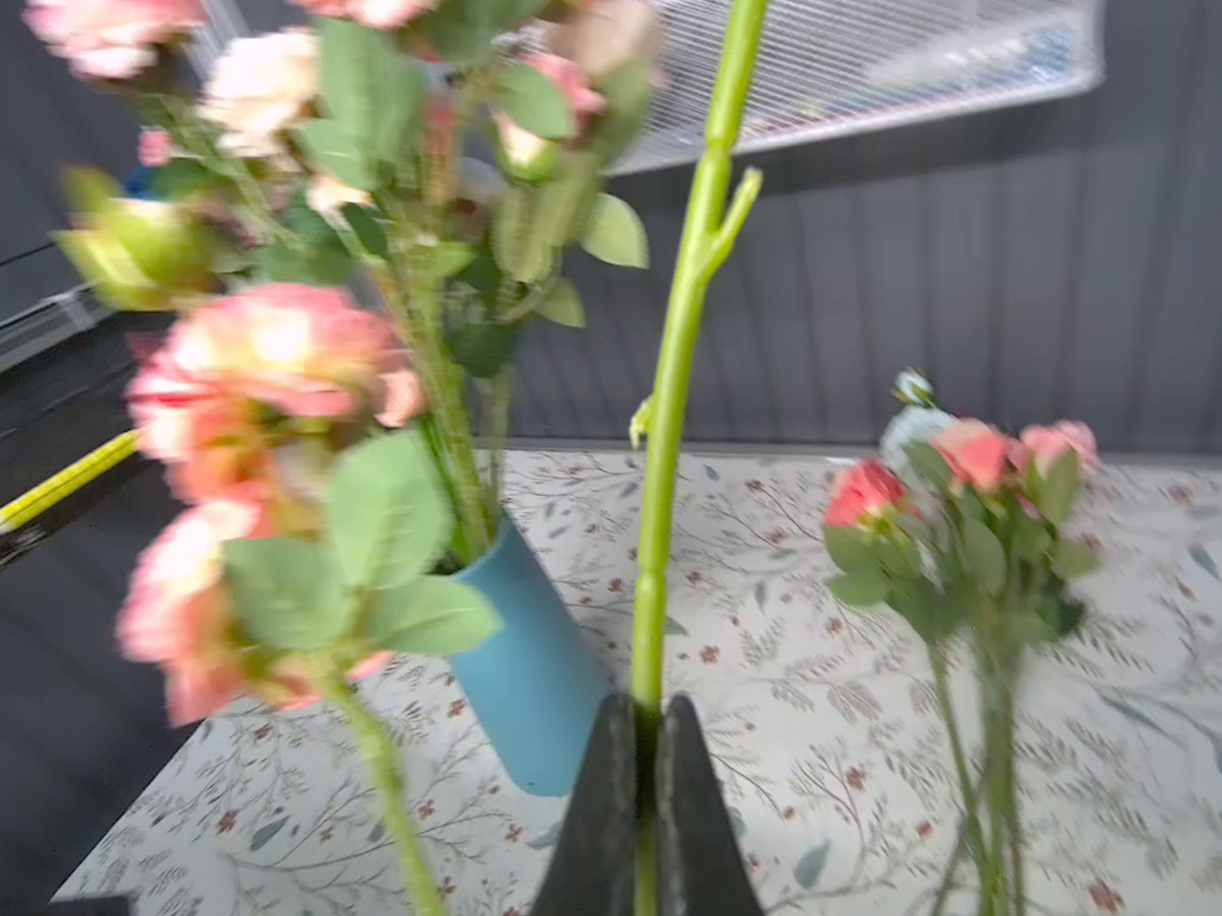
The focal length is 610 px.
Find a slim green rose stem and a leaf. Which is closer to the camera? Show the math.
Slim green rose stem: at (714, 222), depth ≈ 8.6 cm
Leaf: at (279, 572), depth ≈ 17.9 cm
Depths: 8.6 < 17.9
Closer to the camera: slim green rose stem
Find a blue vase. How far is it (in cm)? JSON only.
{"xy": [533, 682], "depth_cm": 40.7}
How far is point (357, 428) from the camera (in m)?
0.202
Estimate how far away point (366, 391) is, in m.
0.196
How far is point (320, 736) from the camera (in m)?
0.568
